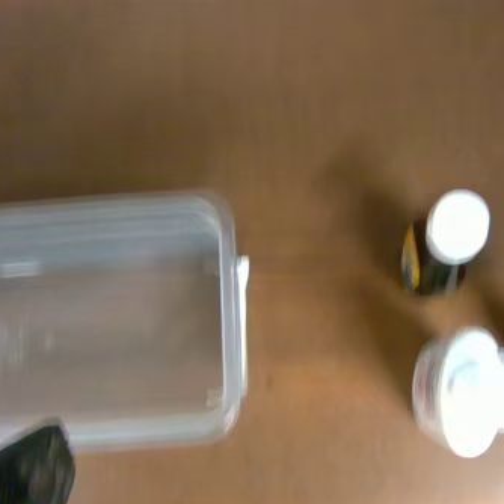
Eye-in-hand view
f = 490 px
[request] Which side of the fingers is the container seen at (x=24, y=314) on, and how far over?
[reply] 217 mm to the left
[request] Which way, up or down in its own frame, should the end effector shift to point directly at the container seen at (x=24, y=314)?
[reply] down
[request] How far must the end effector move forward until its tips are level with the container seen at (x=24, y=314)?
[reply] 251 mm
